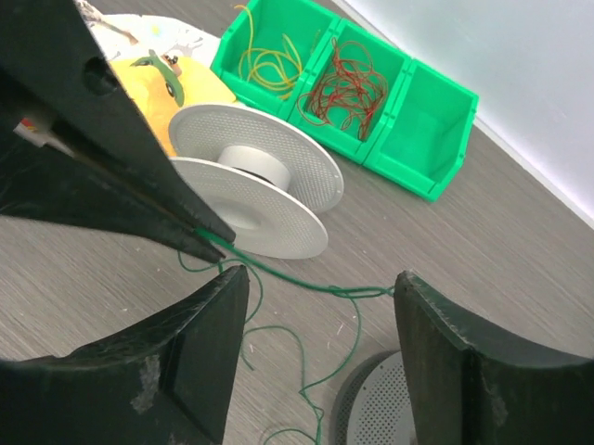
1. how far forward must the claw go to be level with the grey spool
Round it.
Approx. 4 cm.
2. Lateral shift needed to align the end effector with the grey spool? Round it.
Around 5 cm to the right.
